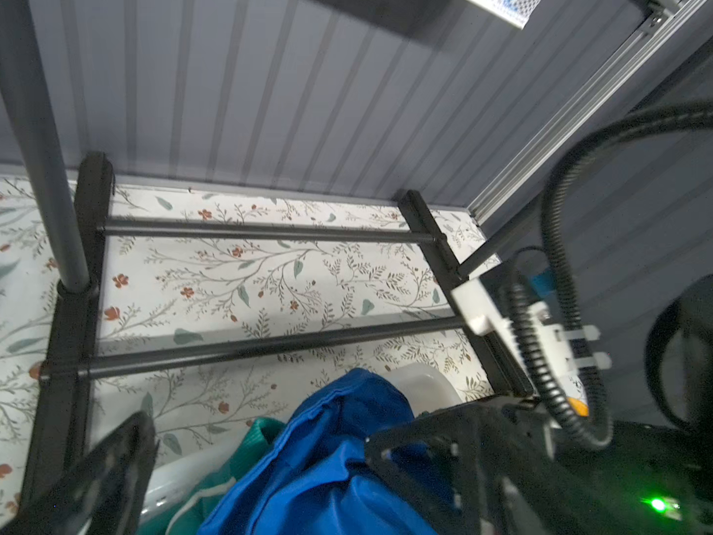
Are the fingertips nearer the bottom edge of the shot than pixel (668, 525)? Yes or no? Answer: No.
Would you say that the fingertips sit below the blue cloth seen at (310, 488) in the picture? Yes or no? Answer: No.
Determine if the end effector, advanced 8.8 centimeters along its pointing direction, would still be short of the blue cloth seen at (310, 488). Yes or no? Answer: No.
